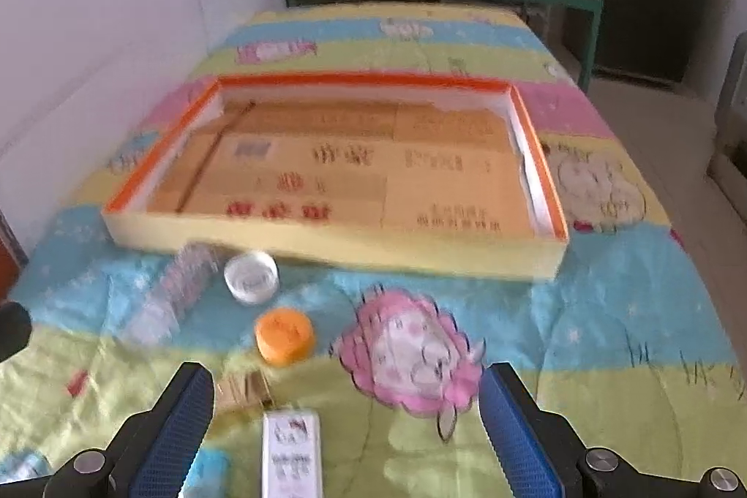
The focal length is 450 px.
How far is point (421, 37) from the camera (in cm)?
59.8
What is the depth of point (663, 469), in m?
0.162
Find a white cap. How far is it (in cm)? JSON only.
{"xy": [252, 276], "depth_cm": 26.0}
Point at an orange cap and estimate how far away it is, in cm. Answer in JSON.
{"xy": [284, 334], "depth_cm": 22.6}
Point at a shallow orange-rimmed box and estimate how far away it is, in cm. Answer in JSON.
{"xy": [328, 247], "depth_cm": 26.2}
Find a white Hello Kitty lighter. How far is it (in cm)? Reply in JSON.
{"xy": [294, 494], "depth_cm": 16.7}
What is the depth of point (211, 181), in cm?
33.7
